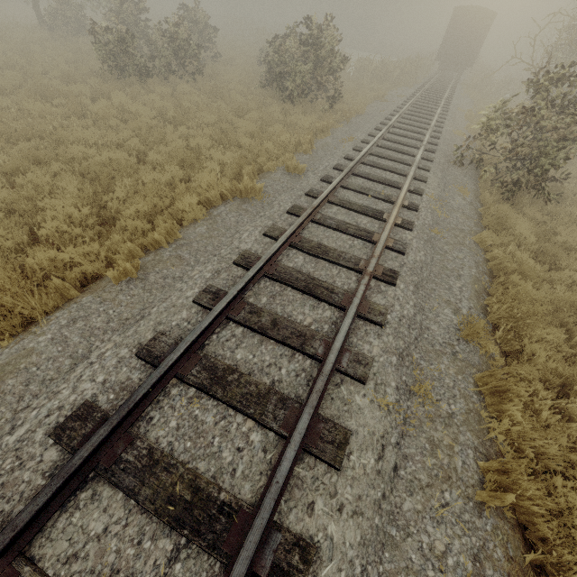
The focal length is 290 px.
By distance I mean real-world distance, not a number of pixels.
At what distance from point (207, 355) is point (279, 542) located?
1860 millimetres

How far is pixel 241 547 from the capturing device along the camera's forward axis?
7.27 feet

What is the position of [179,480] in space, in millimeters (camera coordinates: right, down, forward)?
(-937, 1660, 2488)

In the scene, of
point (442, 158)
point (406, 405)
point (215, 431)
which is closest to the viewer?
point (215, 431)

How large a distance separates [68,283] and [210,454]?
3.45m

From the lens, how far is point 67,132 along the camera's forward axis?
7.83 meters

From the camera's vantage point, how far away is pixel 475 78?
24.6m

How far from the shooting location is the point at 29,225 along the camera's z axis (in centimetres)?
549

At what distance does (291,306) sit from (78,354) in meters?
2.68

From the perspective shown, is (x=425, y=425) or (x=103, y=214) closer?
(x=425, y=425)

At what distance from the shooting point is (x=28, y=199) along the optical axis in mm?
5789

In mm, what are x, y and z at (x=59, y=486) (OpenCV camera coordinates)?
(-1771, 1527, 2227)

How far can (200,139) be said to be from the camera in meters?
8.66

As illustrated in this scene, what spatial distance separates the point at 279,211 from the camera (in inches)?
238

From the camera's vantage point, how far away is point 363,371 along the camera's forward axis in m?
3.48

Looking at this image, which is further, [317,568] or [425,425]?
[425,425]

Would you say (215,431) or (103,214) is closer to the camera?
(215,431)

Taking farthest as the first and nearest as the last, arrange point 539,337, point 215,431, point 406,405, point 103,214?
1. point 103,214
2. point 539,337
3. point 406,405
4. point 215,431

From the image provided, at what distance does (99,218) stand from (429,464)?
7115 millimetres

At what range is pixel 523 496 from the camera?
283cm

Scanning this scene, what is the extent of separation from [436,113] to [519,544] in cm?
1668

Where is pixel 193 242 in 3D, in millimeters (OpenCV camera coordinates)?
(-1704, -816, 5168)

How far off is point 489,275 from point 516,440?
357 cm
